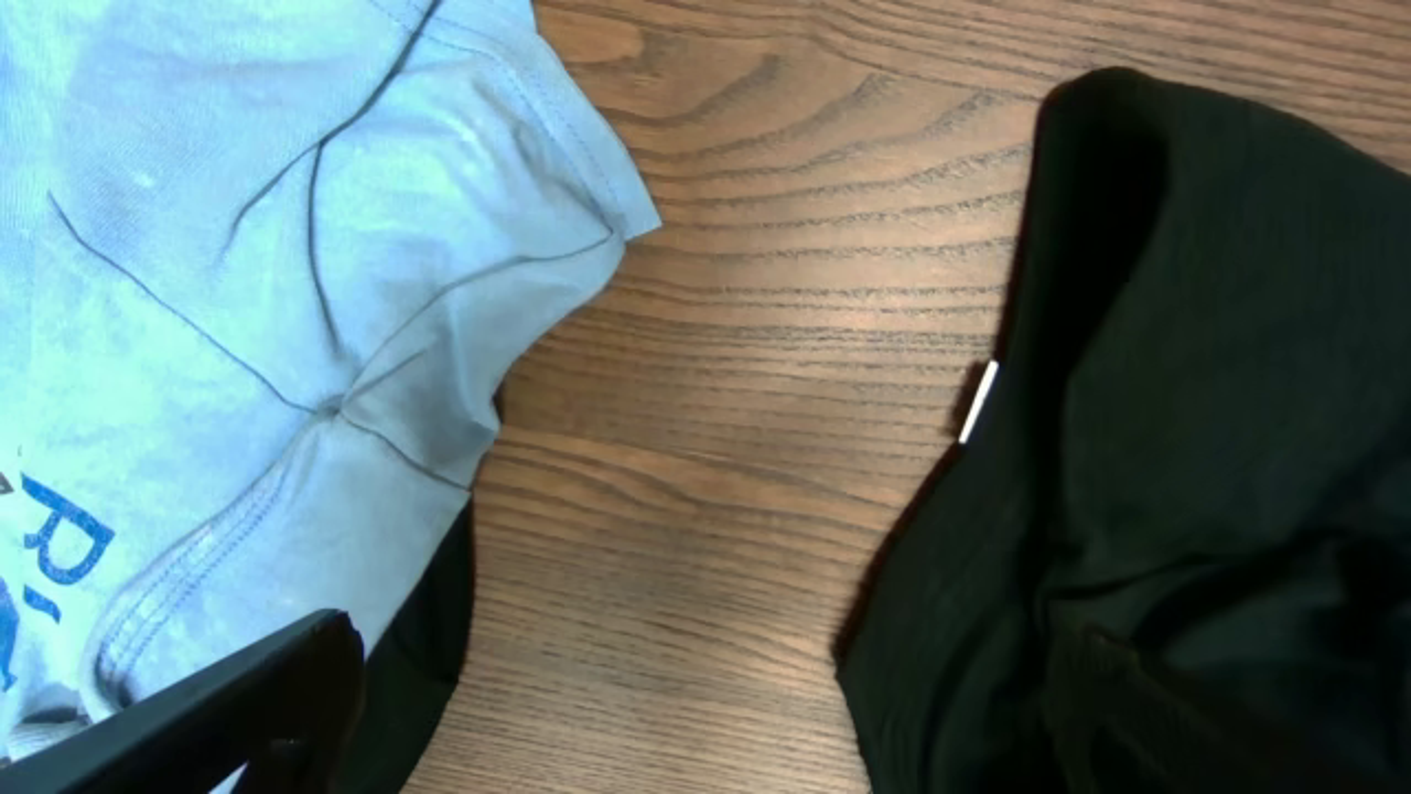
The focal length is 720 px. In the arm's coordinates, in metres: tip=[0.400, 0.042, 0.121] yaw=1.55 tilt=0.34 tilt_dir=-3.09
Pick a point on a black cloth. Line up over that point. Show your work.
Black cloth: pixel (1169, 503)
Where the gripper would land: (716, 459)
Gap right in the picture: about 0.128 m
Gap up in the picture: about -0.007 m
Picture right, in the arm's axes = (cos(yaw), sin(yaw)) = (cos(1.55), sin(1.55)) = (0.021, 1.000)
Picture up, in the arm's axes = (-sin(yaw), cos(yaw)) = (-1.000, 0.021)
Move = gap right * picture right + gap up * picture up = 0.128 * (0.021, 1.000) + (-0.007) * (-1.000, 0.021) = (0.010, 0.128) m
Target = tip + move = (0.400, 0.042) + (0.010, 0.128) = (0.410, 0.170) m
Distance to move = sqrt(0.010^2 + 0.128^2) = 0.128 m
Lined up already (within 0.02 m)? 0.128 >= 0.02, so no
